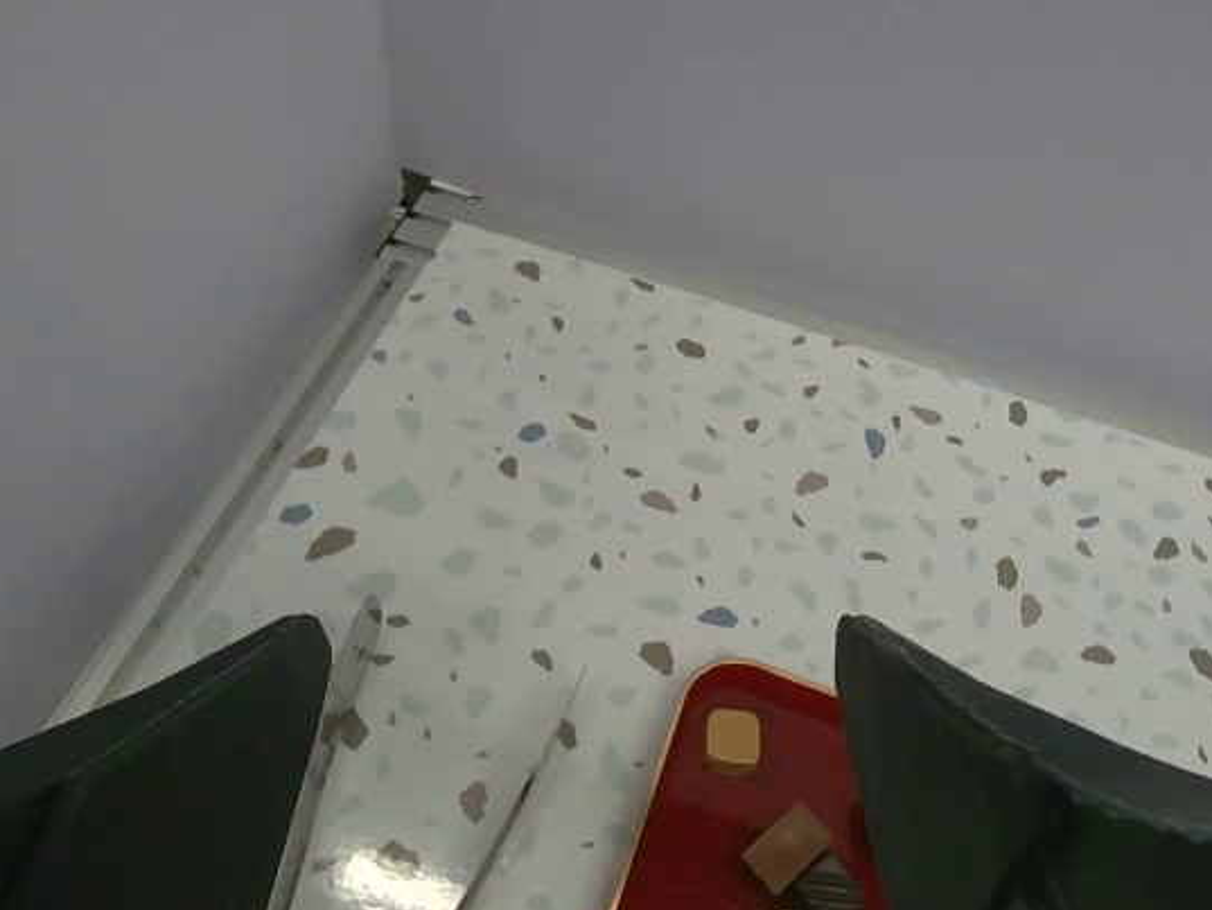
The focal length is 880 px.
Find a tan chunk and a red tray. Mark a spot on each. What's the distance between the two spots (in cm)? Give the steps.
Tan chunk: pixel (795, 838), depth ~ 36.9 cm
Red tray: pixel (689, 890), depth ~ 36.9 cm
Difference across the image ~ 5.0 cm
Depth difference = 36.9 - 36.9 = 0.0 cm
Total distance = sqrt(difference across the image**2 + depth difference**2) = sqrt(5.0**2 + 0.0**2) = 5.0 cm
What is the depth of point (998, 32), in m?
0.422
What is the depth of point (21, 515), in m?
0.357
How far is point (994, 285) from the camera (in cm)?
53.3
